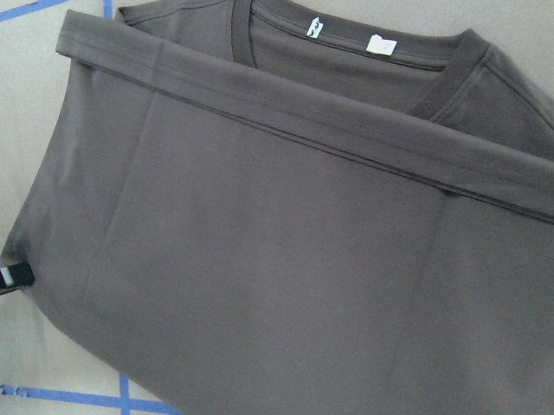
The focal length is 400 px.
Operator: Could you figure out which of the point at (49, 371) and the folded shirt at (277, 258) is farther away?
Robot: The point at (49, 371)
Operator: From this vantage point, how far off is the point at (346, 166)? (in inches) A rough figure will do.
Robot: Approx. 12 in
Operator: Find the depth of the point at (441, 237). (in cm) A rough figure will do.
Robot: Approx. 28 cm
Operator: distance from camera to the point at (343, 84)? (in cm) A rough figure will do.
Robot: Approx. 31 cm
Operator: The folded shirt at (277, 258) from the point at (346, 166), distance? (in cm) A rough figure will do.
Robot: Approx. 9 cm
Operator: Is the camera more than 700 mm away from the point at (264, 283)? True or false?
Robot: False
